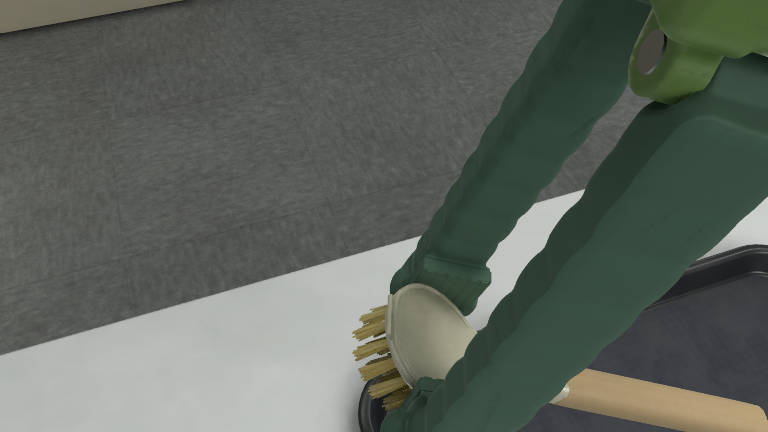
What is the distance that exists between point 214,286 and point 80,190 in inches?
19.15

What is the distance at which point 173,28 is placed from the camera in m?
2.06

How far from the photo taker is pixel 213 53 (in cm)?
197.6

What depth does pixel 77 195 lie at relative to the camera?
1.60 meters

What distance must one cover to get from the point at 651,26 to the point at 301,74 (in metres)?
1.85

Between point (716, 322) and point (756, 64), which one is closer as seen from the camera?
point (756, 64)

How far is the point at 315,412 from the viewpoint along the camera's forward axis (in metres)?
0.47

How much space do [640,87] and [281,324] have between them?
432 mm

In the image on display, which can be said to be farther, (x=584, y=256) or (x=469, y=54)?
(x=469, y=54)

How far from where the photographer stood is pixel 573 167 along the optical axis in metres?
1.67

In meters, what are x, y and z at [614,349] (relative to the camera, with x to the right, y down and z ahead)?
(0.184, 0.107, 0.505)

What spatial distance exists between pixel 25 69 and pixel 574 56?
2.12 meters

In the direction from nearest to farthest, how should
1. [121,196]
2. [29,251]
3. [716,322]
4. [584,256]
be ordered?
[584,256], [716,322], [29,251], [121,196]

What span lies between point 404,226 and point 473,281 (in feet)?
4.14

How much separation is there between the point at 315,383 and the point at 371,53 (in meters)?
1.62

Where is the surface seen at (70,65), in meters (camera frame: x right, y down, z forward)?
(-0.961, -0.462, 1.935)

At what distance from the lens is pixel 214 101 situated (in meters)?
1.83

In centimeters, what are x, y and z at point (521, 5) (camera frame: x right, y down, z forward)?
(46.9, -71.9, 215.3)

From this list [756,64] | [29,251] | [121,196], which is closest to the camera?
[756,64]

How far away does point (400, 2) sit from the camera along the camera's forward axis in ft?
7.09

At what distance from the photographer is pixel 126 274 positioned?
1.45 metres

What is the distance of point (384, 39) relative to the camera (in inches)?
79.79

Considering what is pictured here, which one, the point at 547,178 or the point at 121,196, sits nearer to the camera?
the point at 547,178
